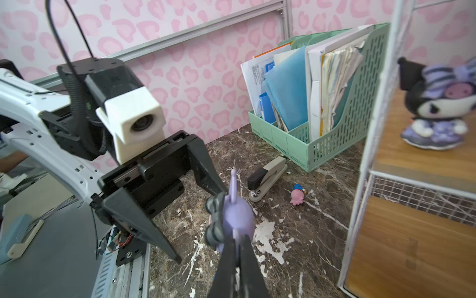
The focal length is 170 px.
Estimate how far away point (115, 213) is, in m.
0.141
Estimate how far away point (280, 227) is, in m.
0.373
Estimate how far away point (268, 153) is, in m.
0.584
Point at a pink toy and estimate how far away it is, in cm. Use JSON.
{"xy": [296, 194], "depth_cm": 39.6}
